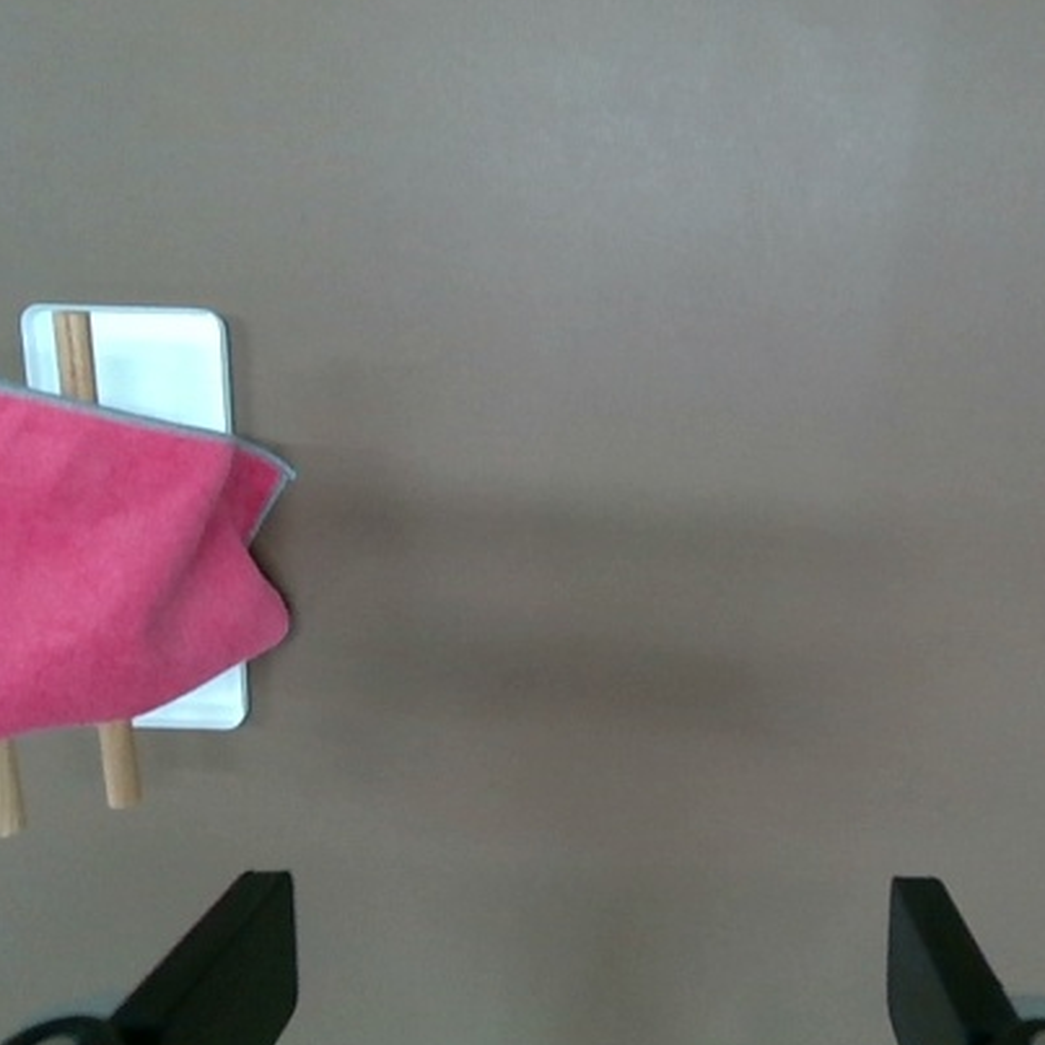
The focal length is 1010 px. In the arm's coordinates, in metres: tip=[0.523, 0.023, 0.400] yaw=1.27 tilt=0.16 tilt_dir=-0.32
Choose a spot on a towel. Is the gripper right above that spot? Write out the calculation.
Towel: pixel (40, 563)
Where the gripper would land: (644, 443)
Offset right in the image ≈ -0.268 m
Offset up in the image ≈ -0.028 m
Image right, in the arm's axes = (cos(yaw), sin(yaw)) = (cos(1.27), sin(1.27)) = (0.296, 0.955)
Image up, in the arm's axes = (-sin(yaw), cos(yaw)) = (-0.955, 0.296)
Move = offset right · image right + offset up · image up = -0.268 · (0.296, 0.955) + (-0.028) · (-0.955, 0.296) = (-0.053, -0.264) m
Target = tip + move = (0.523, 0.023) + (-0.053, -0.264) = (0.470, -0.241) m
Length of the move = √((-0.053)² + (-0.264)²) = 0.269 m
Lined up (within 0.02 m)? 0.269 ≥ 0.02, so no
